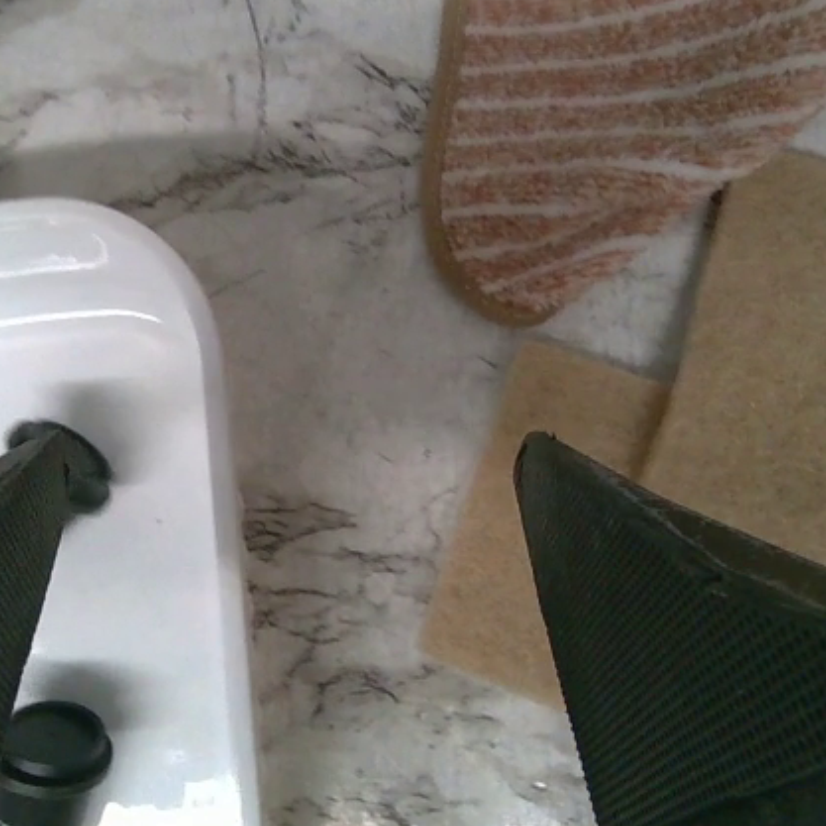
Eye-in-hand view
Q1. From fingertips to the pink striped cloth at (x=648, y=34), what's the distance (cm)? Leave out the unit.
A1. 17.4

